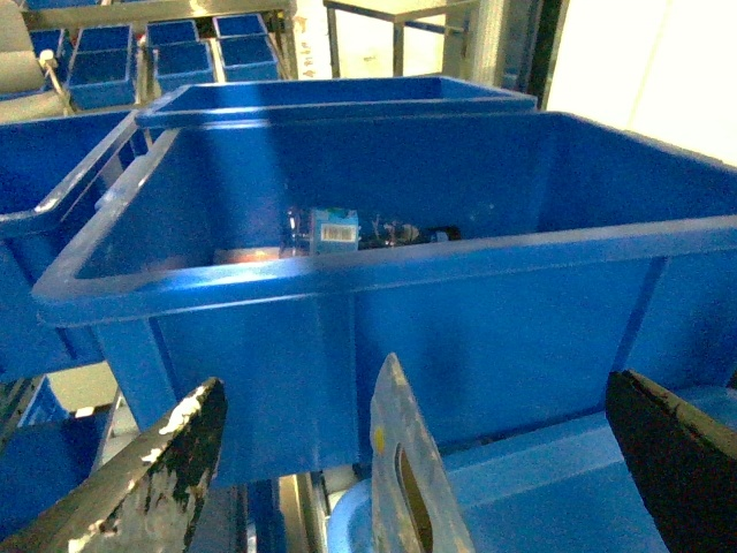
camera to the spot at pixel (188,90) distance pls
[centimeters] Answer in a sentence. Relative to the camera, the spot at pixel (188,90) sits at a depth of 66.9 centimeters.
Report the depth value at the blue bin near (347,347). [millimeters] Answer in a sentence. The camera is separated from the blue bin near (347,347) by 262 millimeters.
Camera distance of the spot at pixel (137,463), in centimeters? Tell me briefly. The depth of the spot at pixel (137,463) is 7.2 centimeters.
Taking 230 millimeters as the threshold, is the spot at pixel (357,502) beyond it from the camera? Yep.
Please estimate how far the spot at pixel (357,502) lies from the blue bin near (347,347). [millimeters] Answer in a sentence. The vector from the spot at pixel (357,502) to the blue bin near (347,347) has a length of 103 millimeters.
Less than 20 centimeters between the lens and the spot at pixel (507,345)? Nope.
